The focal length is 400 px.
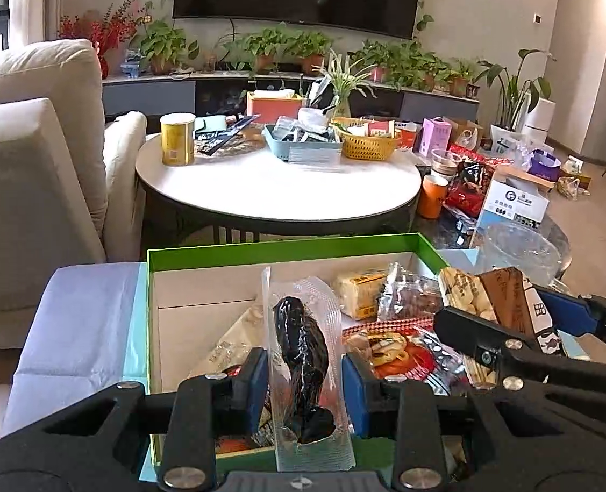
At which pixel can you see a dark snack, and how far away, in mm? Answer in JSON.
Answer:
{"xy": [302, 353], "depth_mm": 147}

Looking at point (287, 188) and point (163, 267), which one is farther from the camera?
point (287, 188)

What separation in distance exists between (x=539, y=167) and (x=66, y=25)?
3.027m

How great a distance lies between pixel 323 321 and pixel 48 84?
520 millimetres

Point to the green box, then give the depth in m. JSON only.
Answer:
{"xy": [280, 246], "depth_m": 0.371}

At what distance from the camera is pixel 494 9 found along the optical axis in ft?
7.967

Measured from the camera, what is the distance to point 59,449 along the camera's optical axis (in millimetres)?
58

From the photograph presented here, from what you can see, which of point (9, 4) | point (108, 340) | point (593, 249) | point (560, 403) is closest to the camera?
point (560, 403)

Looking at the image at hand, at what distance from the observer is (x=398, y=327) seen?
329mm

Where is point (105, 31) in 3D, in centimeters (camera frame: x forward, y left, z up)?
(189.4, 113.6, 126.2)

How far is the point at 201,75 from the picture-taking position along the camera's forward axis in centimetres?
213.3

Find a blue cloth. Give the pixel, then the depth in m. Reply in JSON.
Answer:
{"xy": [82, 326], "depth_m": 0.334}

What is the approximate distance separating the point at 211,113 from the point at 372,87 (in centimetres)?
103.2

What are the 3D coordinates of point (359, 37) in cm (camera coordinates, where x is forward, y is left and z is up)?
(240.5, -37.7, 138.6)

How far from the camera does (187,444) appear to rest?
0.225 ft

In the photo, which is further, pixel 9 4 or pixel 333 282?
pixel 9 4

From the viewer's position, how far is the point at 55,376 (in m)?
0.280

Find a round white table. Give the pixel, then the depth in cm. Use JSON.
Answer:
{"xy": [280, 186], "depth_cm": 87.1}

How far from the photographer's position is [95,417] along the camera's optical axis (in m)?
0.079

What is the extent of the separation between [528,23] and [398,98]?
1.482 meters

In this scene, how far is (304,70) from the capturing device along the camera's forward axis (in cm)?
231.8
